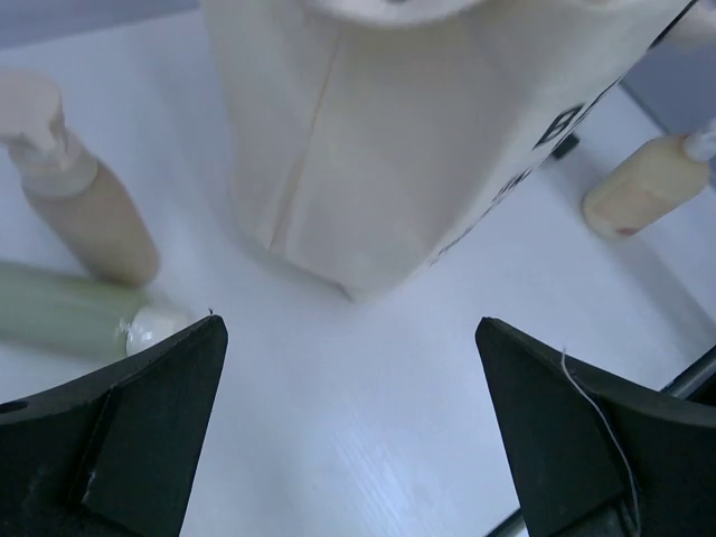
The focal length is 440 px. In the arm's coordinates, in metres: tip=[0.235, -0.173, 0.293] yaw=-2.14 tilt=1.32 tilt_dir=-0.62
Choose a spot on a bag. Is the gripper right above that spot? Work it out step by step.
Bag: at (364, 179)
Spot straight below the gripper: (301, 423)
Offset right in the picture ≈ 0.018 m
Offset up in the picture ≈ 0.121 m
Picture right, in the arm's axes = (cos(yaw), sin(yaw)) = (cos(-2.14), sin(-2.14)) = (-0.539, -0.842)
Picture up, in the arm's axes = (-sin(yaw), cos(yaw)) = (0.842, -0.539)
Move = offset right × picture right + offset up × picture up = 0.018 × (-0.539, -0.842) + 0.121 × (0.842, -0.539) = (0.092, -0.080) m
Goal = tip + move = (0.235, -0.173) + (0.092, -0.080) = (0.327, -0.253) m
Distance to move = √(0.092² + (-0.080)²) = 0.122 m
Lined up (within 0.02 m)? 0.122 ≥ 0.02, so no
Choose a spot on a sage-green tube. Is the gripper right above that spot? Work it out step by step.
Sage-green tube: at (67, 312)
Spot straight below the gripper: (301, 423)
Offset right in the picture ≈ -0.189 m
Offset up in the picture ≈ 0.069 m
Picture right, in the arm's axes = (cos(yaw), sin(yaw)) = (cos(-2.14), sin(-2.14)) = (-0.539, -0.842)
Picture up, in the arm's axes = (-sin(yaw), cos(yaw)) = (0.842, -0.539)
Move = offset right × picture right + offset up × picture up = -0.189 × (-0.539, -0.842) + 0.069 × (0.842, -0.539) = (0.160, 0.122) m
Goal = tip + move = (0.235, -0.173) + (0.160, 0.122) = (0.395, -0.051) m
Distance to move = √(0.160² + 0.122²) = 0.201 m
Lined up (within 0.02 m)? 0.201 ≥ 0.02, so no
